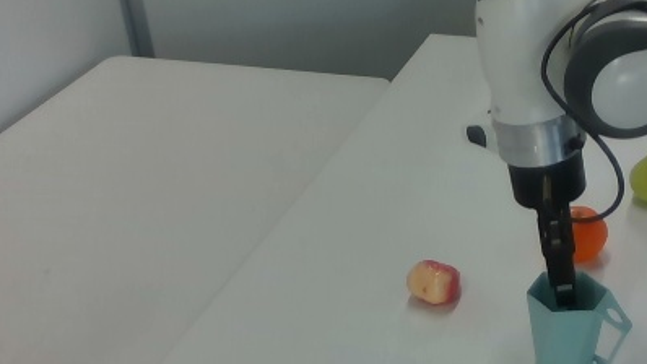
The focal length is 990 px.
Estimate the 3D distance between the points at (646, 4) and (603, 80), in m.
0.097
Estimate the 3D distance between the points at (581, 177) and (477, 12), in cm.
19.9
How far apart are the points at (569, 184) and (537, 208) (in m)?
0.040
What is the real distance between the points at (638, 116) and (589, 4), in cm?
13.1
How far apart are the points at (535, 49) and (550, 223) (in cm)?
18.9
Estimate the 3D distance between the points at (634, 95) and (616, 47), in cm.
4.1
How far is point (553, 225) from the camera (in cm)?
100.2
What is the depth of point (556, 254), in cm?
98.7
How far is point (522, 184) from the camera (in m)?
0.988
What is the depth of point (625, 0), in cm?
85.2
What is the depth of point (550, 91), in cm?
91.6
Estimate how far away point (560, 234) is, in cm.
99.8
